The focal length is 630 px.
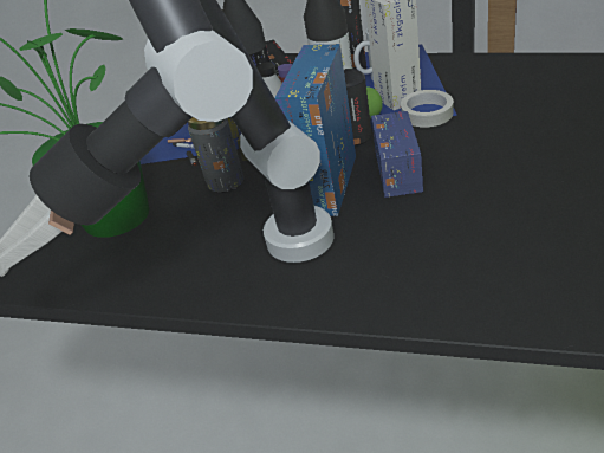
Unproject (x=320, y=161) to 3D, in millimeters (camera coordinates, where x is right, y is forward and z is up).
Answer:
(29, 925, 95)

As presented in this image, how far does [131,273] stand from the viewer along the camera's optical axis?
0.963 m

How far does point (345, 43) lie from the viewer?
3.790ft

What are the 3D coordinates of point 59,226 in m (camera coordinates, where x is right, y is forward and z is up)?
(-0.239, 0.666, 0.000)

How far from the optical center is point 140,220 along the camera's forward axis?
1.054 metres

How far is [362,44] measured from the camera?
126.4 cm

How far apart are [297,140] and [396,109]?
463mm

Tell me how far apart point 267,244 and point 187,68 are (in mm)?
385

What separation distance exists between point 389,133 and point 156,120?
47.4 centimetres

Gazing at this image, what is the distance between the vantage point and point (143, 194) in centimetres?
104.8

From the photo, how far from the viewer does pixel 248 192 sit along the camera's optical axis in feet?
3.534

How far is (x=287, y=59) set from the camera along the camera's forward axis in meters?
1.356

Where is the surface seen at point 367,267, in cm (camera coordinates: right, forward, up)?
(9.2, 88.2, -5.8)

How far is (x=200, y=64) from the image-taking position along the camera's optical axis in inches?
23.10

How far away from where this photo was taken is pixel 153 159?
1.211 meters
